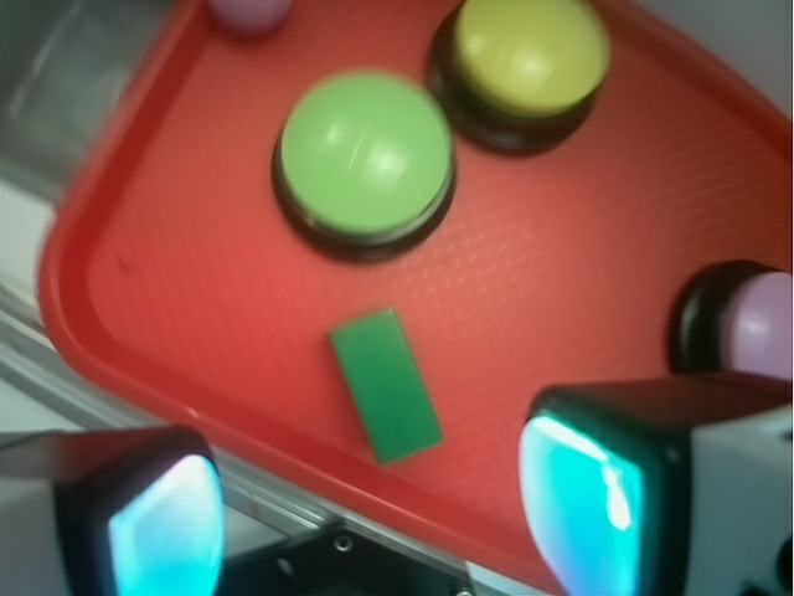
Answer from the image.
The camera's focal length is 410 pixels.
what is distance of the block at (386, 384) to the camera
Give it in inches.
6.5 in
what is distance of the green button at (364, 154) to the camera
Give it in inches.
6.5 in
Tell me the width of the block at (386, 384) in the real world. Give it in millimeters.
28 mm
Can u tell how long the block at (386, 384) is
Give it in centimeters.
5.8 cm
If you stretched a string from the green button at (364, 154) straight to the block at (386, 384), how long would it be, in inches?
3.7 in
